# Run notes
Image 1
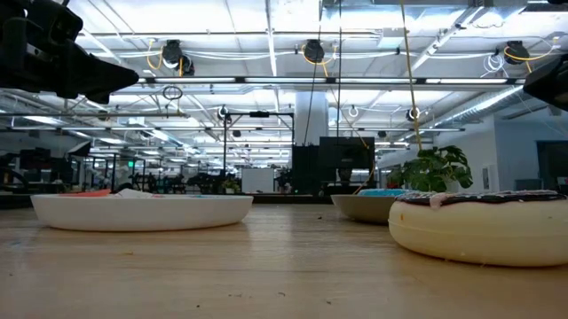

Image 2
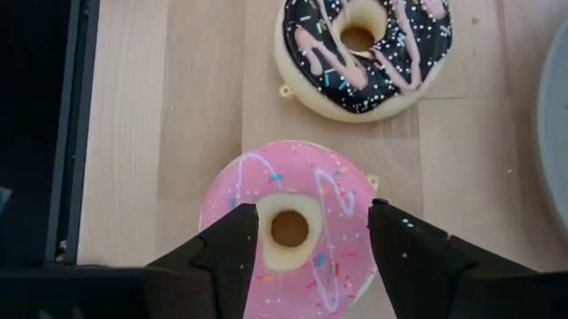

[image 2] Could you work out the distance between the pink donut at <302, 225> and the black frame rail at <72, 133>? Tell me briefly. The distance is about 0.145 m.
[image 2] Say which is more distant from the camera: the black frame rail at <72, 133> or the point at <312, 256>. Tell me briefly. It's the black frame rail at <72, 133>.
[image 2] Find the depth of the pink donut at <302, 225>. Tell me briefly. About 0.128 m.
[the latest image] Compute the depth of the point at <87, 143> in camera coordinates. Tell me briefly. 0.164 m from the camera.
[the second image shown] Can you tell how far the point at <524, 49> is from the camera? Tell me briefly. Its depth is about 0.146 m.
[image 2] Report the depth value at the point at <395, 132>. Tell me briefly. Estimated at 0.147 m.
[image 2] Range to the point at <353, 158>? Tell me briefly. 0.148 m.
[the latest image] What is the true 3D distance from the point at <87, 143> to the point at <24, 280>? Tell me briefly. 0.156 m
